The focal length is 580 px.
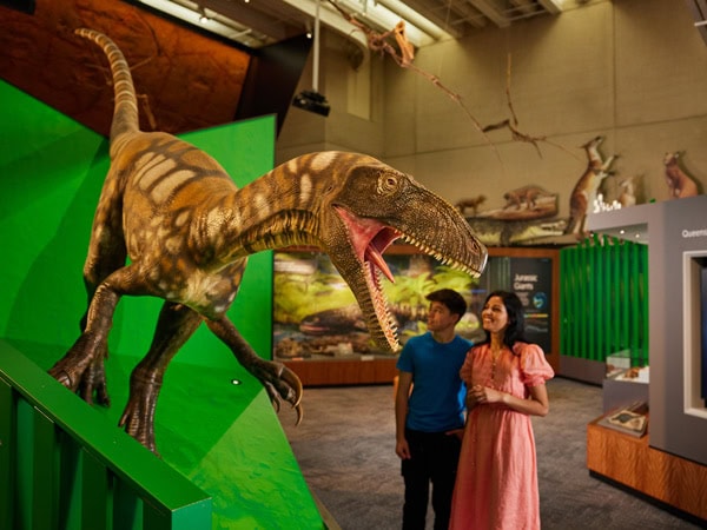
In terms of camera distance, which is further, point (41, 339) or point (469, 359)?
point (469, 359)

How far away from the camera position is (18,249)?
2.25 metres

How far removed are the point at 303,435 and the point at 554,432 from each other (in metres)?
2.76

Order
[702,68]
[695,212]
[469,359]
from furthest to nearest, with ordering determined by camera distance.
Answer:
[702,68] → [695,212] → [469,359]

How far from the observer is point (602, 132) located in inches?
420

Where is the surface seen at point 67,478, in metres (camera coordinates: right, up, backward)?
(-0.52, -0.39, -1.06)

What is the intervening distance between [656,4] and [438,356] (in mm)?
9902

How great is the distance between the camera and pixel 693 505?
13.1ft

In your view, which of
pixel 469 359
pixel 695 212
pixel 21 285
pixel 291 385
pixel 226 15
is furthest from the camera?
pixel 226 15

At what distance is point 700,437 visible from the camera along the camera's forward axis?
3.99 metres

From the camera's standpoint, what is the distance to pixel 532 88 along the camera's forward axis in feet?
37.7

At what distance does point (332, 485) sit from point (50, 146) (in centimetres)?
341

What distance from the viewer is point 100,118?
12.4ft

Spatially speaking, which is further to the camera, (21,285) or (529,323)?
(529,323)

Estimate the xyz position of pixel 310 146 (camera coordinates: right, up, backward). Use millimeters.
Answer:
(-920, 2533, -12422)

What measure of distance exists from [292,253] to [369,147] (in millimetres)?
4867

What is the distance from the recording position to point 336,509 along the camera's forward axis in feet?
13.6

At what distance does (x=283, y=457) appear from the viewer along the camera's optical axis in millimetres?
2275

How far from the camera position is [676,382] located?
164 inches

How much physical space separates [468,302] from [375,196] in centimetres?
921

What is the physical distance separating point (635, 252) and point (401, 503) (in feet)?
22.8

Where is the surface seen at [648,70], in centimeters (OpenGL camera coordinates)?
(515, 340, -1013)

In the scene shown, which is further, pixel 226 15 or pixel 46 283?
pixel 226 15
